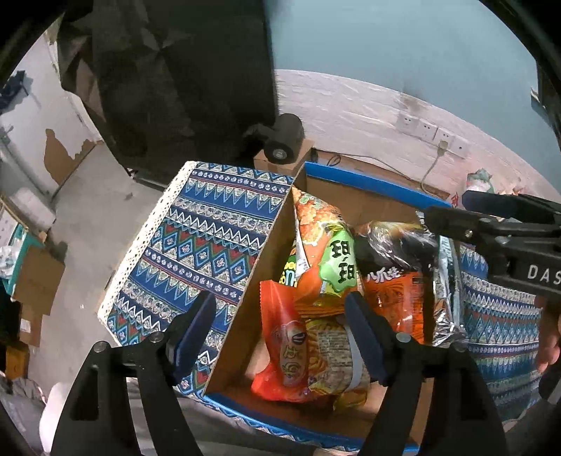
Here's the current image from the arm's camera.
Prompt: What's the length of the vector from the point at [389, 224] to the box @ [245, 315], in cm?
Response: 18.1 centimeters

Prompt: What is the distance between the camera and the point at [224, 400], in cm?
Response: 15.4 centimeters

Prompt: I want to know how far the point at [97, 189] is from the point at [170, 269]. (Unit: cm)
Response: 134.3 centimeters

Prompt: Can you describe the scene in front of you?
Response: An open box holding several colourful snack-style packages sits on a surface covered with a blue patterned cloth. Behind it are a whitish brick wall with power outlets and a dark sheet hanging at the upper left. Black gripper parts reach in from the bottom and the right, and some clutter is visible on the far left.

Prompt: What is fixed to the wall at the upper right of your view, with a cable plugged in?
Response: A row of power outlets.

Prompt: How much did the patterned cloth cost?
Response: Can't tell from the photo.

